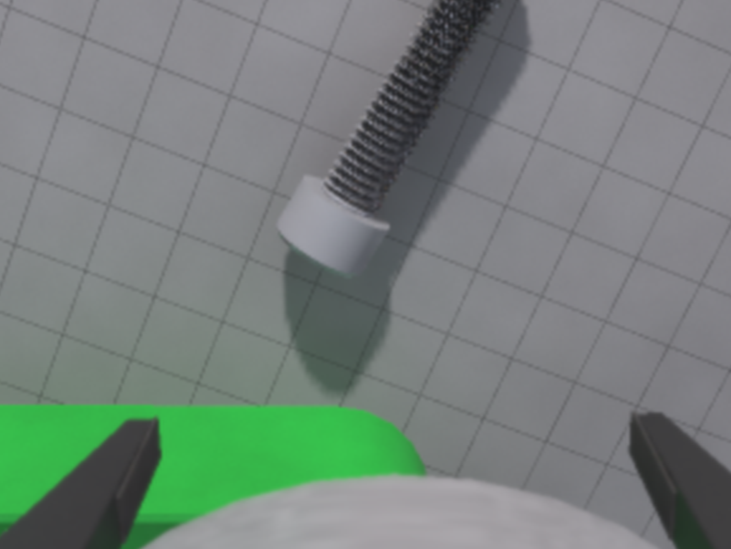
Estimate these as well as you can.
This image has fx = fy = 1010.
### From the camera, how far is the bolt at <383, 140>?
239 millimeters.

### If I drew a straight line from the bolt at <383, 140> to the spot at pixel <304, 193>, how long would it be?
23 millimeters.

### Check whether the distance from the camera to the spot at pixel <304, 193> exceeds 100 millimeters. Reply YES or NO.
YES.

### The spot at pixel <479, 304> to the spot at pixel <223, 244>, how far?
70 millimeters.

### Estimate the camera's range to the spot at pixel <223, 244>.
266 millimeters.

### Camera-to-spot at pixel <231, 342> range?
274 millimeters.

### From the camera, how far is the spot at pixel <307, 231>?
241 millimeters.

